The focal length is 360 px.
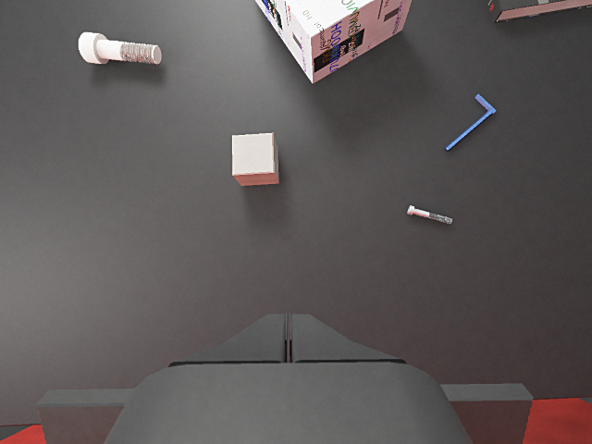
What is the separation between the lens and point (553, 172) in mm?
369

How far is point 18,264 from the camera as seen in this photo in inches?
15.46

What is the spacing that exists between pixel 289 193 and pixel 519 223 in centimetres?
23.2

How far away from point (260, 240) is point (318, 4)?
0.756 ft

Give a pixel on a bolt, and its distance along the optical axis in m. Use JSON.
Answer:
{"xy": [428, 215], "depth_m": 0.363}

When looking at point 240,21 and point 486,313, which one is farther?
point 240,21

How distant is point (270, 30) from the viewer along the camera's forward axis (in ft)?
1.372

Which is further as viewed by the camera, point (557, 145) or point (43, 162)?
point (43, 162)

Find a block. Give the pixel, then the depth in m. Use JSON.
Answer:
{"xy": [255, 159], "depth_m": 0.351}

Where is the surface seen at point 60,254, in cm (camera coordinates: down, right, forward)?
(3.5, -25.3, 39.1)

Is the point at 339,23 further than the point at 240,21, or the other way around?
the point at 240,21

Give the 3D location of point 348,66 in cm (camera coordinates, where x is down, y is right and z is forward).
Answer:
(-17.3, 5.8, 40.4)

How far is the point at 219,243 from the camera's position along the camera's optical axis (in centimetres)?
38.1

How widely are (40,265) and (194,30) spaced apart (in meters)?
0.315

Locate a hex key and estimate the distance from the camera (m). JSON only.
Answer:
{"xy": [474, 124], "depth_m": 0.378}

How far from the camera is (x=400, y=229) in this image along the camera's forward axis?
1.214 ft

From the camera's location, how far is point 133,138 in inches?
16.05

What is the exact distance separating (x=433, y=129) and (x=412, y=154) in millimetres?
36

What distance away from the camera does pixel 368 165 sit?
38.4 cm

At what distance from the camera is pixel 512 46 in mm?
394
